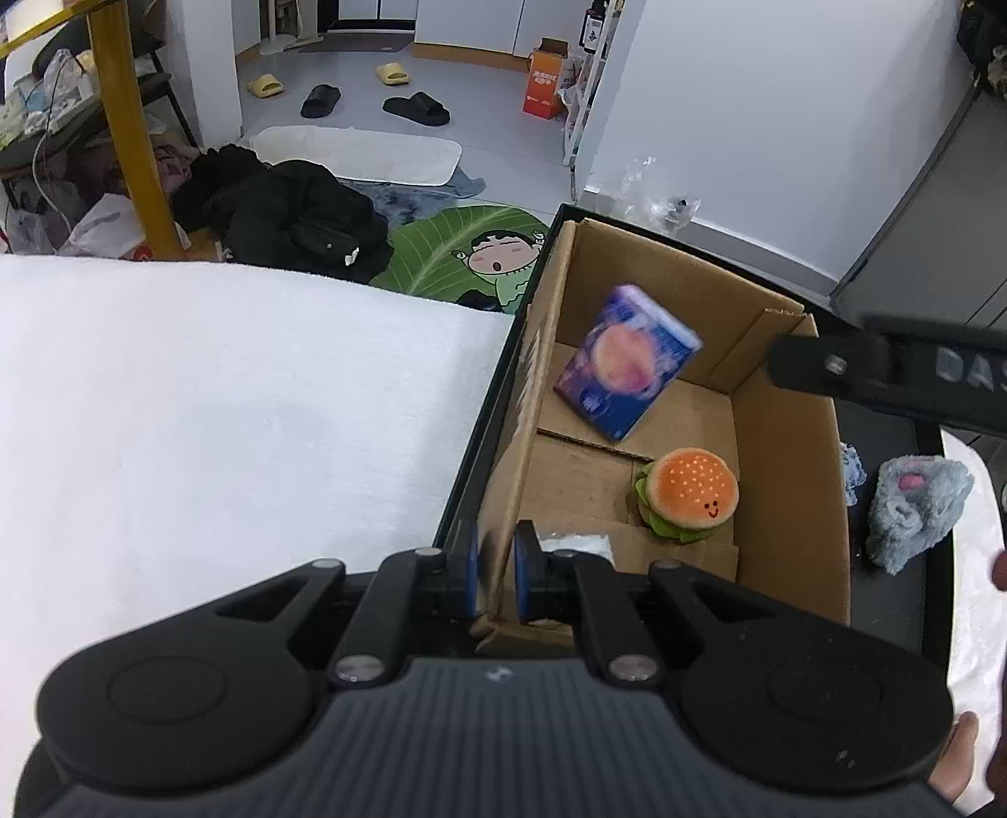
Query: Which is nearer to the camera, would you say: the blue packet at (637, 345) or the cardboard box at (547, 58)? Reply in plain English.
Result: the blue packet
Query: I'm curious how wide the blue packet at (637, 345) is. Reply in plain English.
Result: It measures about 0.048 m.
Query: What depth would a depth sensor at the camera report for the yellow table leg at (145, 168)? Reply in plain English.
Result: Somewhere near 0.567 m.
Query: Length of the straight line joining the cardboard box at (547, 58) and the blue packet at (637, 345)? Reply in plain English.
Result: I'd say 1.556 m.
